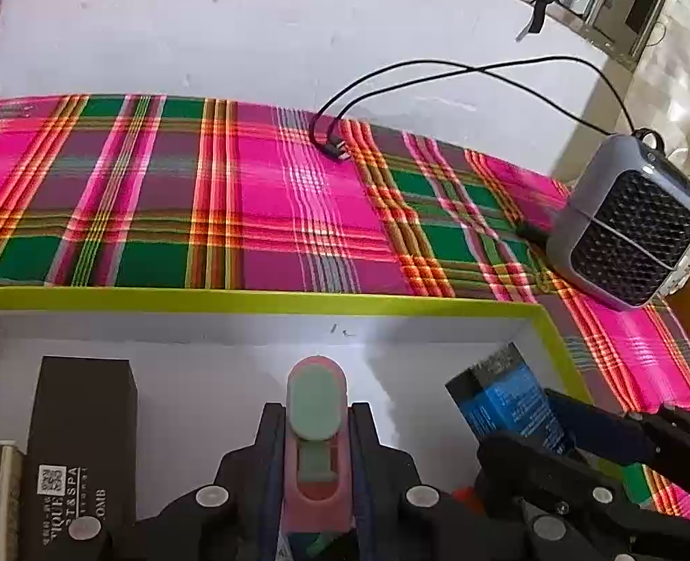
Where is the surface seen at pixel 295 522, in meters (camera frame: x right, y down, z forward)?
(-0.012, 0.065, 0.098)

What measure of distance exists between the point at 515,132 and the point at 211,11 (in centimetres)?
47.2

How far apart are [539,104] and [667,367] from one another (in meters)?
0.445

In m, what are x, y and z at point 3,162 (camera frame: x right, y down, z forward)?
(-0.252, -0.094, 0.226)

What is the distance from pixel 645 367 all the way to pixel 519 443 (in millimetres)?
249

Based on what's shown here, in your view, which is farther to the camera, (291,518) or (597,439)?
(597,439)

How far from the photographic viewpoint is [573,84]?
1.784ft

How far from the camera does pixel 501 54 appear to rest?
0.495 metres

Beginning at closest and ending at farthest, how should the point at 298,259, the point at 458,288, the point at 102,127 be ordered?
1. the point at 298,259
2. the point at 458,288
3. the point at 102,127

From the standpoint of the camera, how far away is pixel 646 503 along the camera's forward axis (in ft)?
0.608

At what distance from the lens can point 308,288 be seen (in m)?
0.225

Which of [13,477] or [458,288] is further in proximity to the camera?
[458,288]

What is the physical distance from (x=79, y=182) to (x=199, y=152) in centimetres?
9.4

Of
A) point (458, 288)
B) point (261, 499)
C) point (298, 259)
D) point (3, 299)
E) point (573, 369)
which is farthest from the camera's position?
point (458, 288)

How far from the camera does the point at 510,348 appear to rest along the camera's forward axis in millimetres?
161

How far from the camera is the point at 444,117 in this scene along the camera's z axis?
1.825 ft

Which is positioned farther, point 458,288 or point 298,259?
point 458,288

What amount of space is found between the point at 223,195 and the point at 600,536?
26.3 cm

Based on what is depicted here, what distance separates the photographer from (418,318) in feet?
0.659

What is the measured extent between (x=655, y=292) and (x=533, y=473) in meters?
0.277

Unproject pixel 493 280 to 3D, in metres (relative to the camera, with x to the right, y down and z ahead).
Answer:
(0.106, -0.001, 0.286)

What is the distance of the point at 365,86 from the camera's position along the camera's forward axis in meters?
0.500

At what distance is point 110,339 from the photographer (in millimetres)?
158
